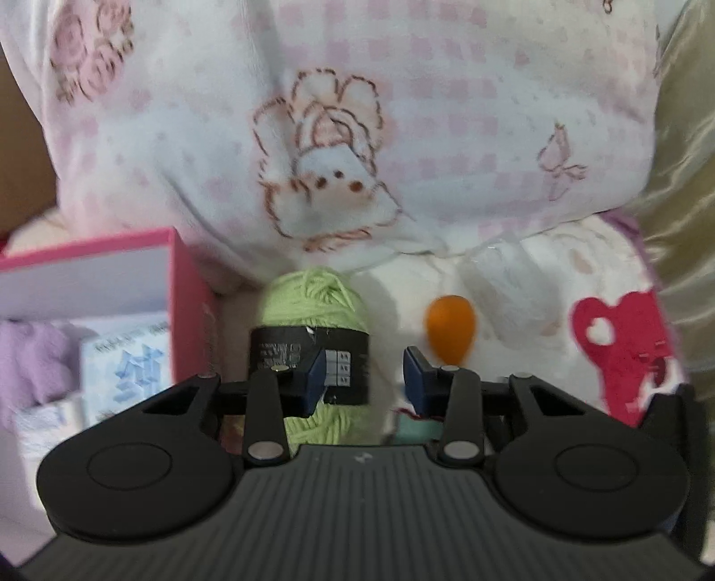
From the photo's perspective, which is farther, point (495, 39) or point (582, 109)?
point (582, 109)

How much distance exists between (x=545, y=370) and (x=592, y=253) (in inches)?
5.83

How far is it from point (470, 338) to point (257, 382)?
16.6 cm

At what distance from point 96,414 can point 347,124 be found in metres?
0.250

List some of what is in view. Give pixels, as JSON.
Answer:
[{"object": "green yarn ball", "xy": [313, 295]}]

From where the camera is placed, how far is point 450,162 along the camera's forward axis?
0.208 m

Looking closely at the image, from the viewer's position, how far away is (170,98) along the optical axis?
13.8 cm

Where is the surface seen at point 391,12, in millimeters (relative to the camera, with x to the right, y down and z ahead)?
(18, -156, 148)

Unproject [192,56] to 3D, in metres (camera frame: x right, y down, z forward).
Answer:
(-0.088, -0.116, 0.127)

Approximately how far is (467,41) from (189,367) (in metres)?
0.241

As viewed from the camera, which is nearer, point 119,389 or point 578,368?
point 119,389

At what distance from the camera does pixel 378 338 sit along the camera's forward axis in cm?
23.4

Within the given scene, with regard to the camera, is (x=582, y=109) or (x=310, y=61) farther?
(x=582, y=109)

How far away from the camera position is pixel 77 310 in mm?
170

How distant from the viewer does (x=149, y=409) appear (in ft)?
0.216

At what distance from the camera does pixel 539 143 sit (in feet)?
0.700

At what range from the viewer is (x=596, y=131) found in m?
0.216

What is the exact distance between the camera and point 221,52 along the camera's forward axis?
0.130 meters
